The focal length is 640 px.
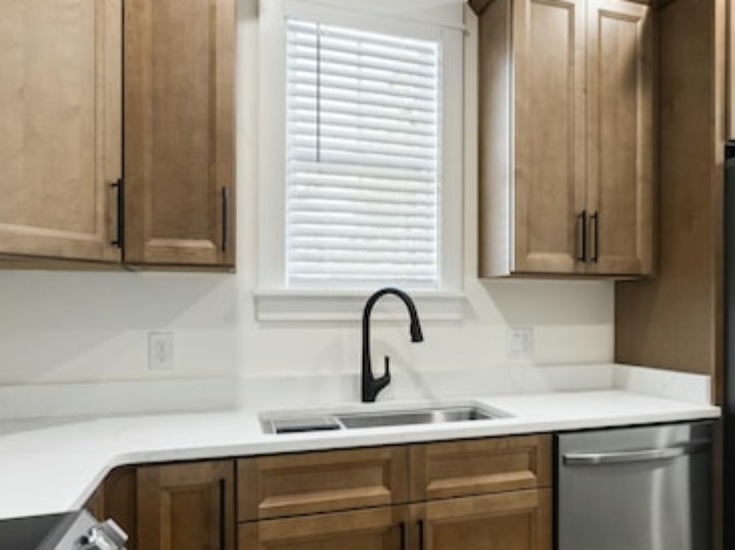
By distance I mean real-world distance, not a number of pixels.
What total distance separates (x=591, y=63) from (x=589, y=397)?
4.23ft

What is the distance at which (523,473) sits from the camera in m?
1.91

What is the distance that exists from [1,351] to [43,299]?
202 mm

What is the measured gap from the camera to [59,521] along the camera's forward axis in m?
1.12

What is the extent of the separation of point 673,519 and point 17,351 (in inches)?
88.0

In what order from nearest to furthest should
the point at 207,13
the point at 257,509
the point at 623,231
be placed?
the point at 257,509 < the point at 207,13 < the point at 623,231

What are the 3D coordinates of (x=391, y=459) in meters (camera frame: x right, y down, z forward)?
(0.07, 0.53, 1.80)

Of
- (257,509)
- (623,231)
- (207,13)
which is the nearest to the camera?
(257,509)

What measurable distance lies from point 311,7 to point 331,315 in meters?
1.14

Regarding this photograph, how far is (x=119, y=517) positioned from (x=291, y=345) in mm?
926

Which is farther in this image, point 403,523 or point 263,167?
point 263,167

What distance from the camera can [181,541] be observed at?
5.44 feet

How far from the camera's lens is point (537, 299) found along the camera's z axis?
2.67 meters

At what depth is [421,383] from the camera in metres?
2.49

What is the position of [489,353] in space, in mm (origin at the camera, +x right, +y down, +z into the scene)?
(514, 328, 2601)

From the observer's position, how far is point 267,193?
95.5 inches

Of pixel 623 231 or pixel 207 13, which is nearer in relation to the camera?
pixel 207 13

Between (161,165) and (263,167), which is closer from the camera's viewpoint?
(161,165)

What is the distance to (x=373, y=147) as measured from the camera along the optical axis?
8.38 feet

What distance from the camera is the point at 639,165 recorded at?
2440 mm

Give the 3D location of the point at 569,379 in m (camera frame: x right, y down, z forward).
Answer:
(0.88, 0.45, 2.65)

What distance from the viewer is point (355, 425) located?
91.0 inches

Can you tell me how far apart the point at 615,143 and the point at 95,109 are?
1.77m
